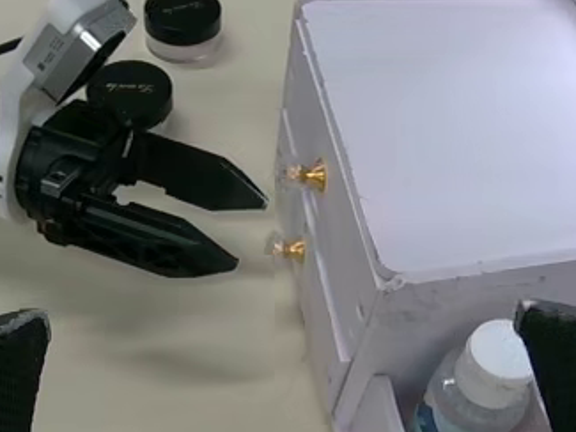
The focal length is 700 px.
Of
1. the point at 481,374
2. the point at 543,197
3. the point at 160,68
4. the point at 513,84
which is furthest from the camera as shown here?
the point at 160,68

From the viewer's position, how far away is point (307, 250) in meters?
0.325

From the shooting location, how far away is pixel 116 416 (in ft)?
1.006

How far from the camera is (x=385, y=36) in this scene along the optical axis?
313 millimetres

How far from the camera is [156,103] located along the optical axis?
1.340 ft

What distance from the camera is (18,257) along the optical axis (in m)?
0.357

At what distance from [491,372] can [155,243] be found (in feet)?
0.471

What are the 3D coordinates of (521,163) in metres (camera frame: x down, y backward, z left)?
(-0.019, -0.268, -0.086)

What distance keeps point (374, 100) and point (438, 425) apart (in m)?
0.128

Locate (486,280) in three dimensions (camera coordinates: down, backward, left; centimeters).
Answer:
(2.1, -23.4, -6.4)

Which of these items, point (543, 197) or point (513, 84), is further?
point (513, 84)

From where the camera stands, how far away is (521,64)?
309 mm

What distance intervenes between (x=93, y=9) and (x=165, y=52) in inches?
7.47

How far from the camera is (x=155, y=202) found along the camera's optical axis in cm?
38.8

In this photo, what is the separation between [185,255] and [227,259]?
1.8 centimetres

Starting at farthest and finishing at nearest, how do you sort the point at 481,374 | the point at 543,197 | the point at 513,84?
1. the point at 513,84
2. the point at 543,197
3. the point at 481,374

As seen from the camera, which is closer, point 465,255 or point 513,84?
point 465,255

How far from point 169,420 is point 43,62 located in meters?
0.166

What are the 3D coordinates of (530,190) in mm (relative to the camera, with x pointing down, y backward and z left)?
(-9, -259, -86)

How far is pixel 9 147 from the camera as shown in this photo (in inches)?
11.56

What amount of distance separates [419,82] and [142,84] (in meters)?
0.187

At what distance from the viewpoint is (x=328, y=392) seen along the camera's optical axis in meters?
0.300
